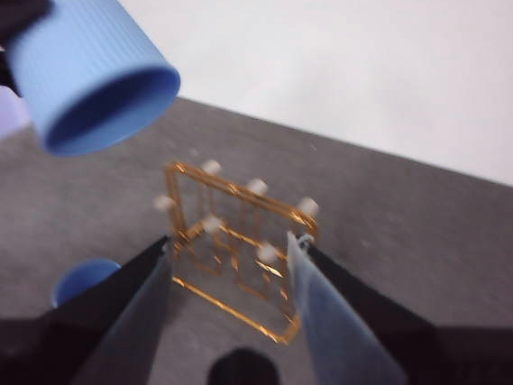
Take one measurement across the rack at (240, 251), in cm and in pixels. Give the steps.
Real size ~ 19.1 cm
Opposite edges: (210, 302), (259, 178)
Size in pixels = sqrt((259 - 210)**2 + (302 - 178)**2) = 133 px
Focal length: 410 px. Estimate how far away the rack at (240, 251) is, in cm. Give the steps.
Depth = focal length * real size / size in pixels = 410 * 19.1 / 133 = 58.9 cm
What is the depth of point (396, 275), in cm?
60.5
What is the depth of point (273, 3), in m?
0.80
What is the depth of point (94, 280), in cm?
52.0
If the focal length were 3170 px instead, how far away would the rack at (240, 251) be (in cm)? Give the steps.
Depth = focal length * real size / size in pixels = 3170 * 19.1 / 133 = 455.2 cm
